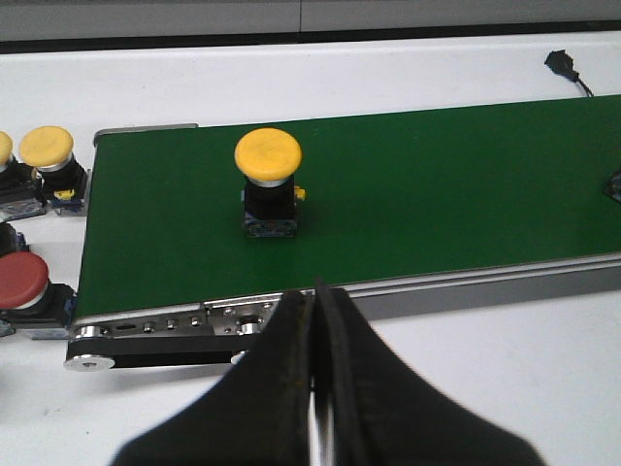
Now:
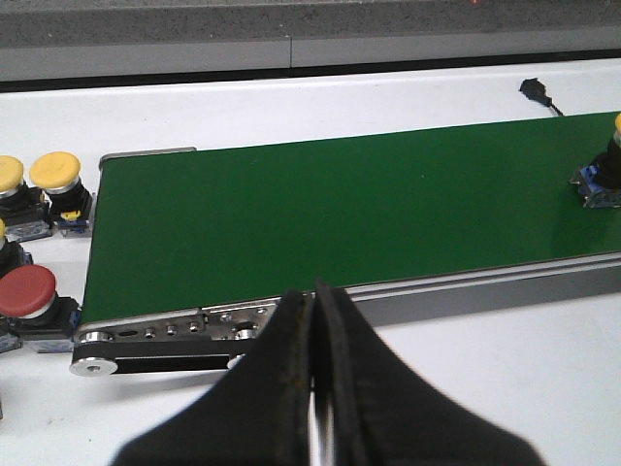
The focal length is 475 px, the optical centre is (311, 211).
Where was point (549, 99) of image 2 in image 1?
[576, 74]
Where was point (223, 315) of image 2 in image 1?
[227, 309]
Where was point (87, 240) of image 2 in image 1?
[83, 220]
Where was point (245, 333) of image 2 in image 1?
[249, 327]
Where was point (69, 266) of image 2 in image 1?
[64, 247]
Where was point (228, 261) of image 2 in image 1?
[232, 251]
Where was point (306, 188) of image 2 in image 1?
[315, 172]
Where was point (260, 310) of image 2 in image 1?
[266, 305]
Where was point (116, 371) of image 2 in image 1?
[114, 366]
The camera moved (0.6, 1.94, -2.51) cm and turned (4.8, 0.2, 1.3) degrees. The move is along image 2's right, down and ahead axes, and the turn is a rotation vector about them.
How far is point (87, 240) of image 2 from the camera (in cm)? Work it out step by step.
Match in image 1: (83, 220)
Lens distortion: small
With the camera's turn undone = (83, 220) rotated by (-4.8, -0.2, -1.3) degrees = (80, 265)
Disparity in y = 265 - 240 = 25 px
Pixels from centre = 265 - 211 = 54 px
Depth = (focal length * move down - pixels from centre * move ahead) / disparity = (475 * 1.94 - 54 * (-2.51)) / 25 = (921.5 - (-135.54)) / 25 = 1057.04 / 25 = 42.3 cm
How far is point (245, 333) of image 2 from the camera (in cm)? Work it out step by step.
Match in image 1: (249, 327)
Lens distortion: small
With the camera's turn undone = (249, 327) rotated by (-4.8, -0.2, -1.3) degrees = (249, 372)
Disparity in y = 372 - 333 = 39 px
Pixels from centre = 372 - 211 = 161 px
Depth = (focal length * move down - pixels from centre * move ahead) / disparity = (475 * 1.94 - 161 * (-2.51)) / 39 = (921.5 - (-404.11)) / 39 = 1325.61 / 39 = 34.0 cm
